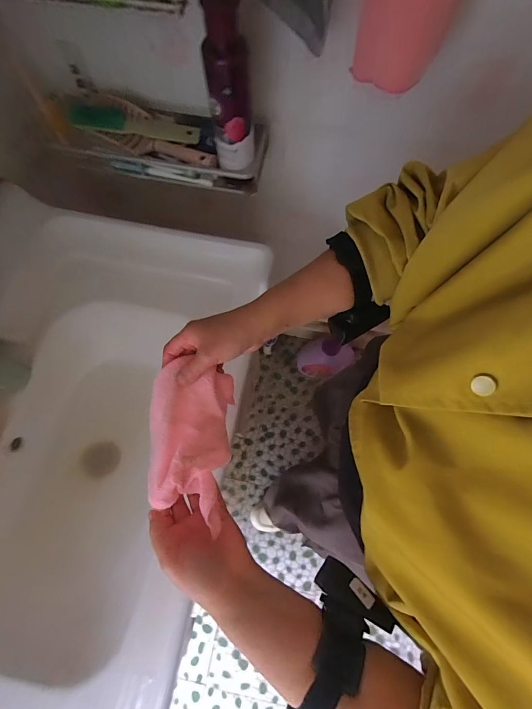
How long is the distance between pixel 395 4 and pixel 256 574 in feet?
2.111

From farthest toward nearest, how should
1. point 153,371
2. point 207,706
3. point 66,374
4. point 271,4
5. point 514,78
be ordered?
point 207,706 > point 153,371 > point 66,374 > point 514,78 > point 271,4

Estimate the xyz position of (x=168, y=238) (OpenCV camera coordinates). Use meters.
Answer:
(-0.171, -0.204, 0.583)

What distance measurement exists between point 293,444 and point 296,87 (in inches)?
42.90

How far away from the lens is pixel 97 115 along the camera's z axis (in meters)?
0.553

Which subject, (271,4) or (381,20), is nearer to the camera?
(271,4)

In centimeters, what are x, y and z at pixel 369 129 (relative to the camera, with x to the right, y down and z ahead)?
(16.4, -35.5, 52.3)

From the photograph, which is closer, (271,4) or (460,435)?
(460,435)

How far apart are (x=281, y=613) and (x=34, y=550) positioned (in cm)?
47.7

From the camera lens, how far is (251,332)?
1.104 feet

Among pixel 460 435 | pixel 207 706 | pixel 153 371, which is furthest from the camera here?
pixel 207 706

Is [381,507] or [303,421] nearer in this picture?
[381,507]

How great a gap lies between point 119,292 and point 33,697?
0.585 m

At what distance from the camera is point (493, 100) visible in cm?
50.0

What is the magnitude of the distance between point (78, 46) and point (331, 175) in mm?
462

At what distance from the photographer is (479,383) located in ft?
0.614

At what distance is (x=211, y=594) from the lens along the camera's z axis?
10.98 inches

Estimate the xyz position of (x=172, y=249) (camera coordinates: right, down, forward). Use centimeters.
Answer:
(-16.7, -18.7, 59.2)

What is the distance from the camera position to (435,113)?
50.4cm

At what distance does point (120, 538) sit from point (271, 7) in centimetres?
80.6

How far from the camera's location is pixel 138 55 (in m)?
0.532

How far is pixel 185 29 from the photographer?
0.463 meters

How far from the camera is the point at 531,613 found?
0.491 ft
